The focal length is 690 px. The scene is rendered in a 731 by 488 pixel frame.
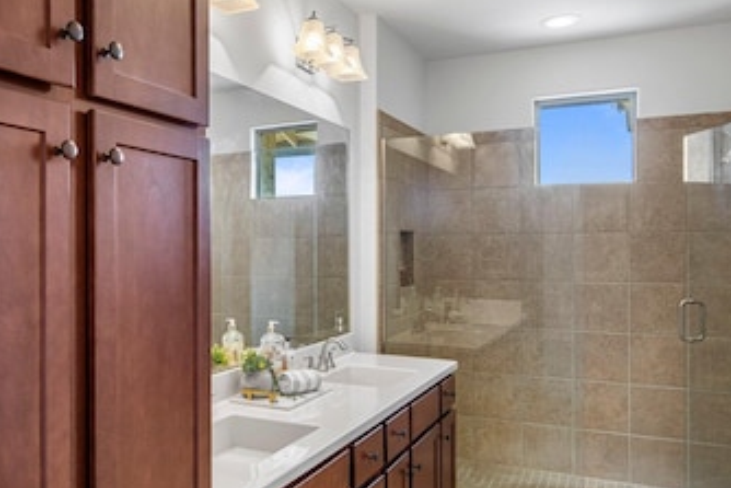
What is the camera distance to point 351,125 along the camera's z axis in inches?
142

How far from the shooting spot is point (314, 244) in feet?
10.2

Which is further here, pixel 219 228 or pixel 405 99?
pixel 405 99

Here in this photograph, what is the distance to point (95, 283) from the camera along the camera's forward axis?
1.02 meters

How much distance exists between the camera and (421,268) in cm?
406

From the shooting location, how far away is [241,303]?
8.29 feet

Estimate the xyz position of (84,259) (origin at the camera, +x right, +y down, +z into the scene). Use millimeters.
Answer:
(-440, 23, 1021)

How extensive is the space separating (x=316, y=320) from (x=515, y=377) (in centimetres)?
151

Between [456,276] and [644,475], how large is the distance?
1484 millimetres

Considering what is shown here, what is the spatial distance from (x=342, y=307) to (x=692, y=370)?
6.24ft

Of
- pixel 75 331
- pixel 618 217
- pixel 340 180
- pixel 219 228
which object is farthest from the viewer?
pixel 618 217

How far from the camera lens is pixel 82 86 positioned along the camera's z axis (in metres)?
1.04

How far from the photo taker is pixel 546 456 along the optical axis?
4.03 meters

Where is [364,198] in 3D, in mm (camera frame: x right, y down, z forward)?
(-23, -233, 3672)

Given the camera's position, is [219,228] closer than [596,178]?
Yes

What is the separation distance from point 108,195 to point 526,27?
3385 millimetres

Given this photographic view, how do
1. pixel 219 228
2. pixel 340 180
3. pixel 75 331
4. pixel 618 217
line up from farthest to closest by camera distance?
pixel 618 217
pixel 340 180
pixel 219 228
pixel 75 331

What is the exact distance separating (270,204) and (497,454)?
7.38 ft

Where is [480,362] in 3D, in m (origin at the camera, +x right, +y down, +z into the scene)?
(0.64, 0.69, 4.08)

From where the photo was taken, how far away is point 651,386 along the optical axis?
401 centimetres

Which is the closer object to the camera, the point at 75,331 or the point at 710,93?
the point at 75,331

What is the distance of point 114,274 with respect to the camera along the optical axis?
107 cm

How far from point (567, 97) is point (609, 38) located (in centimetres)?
37
